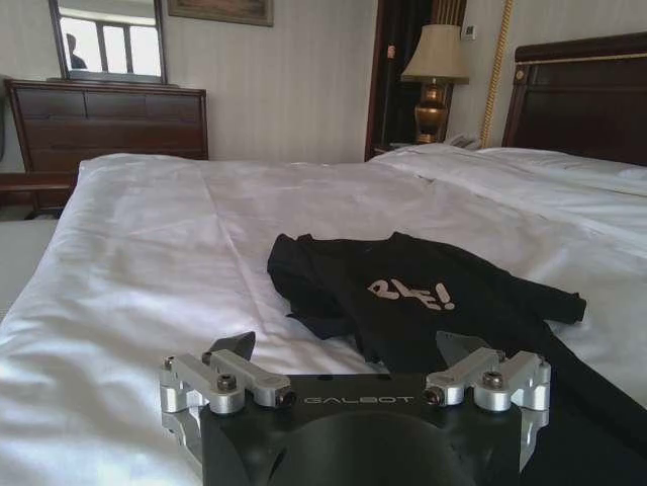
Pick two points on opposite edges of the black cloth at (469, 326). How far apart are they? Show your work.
Real size ≈ 43.0 cm
Edge pixels: (271, 252), (598, 374)
Apparent size = √((598 − 271)² + (374 − 252)²) = 349 px
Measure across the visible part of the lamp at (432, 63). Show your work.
Real size ≈ 60.0 cm
Edge pixels: (425, 25), (443, 123)
Apparent size = √((443 − 425)² + (123 − 25)²) = 100 px
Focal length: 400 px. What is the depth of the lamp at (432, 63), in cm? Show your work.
Distance = focal length × real size / apparent size = 400 × 60.0 / 100 = 240.0 cm
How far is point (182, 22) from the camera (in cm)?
301.2
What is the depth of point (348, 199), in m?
1.06
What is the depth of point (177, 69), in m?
3.11
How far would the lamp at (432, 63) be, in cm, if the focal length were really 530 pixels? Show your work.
Distance = focal length × real size / apparent size = 530 × 60.0 / 100 = 318.0 cm
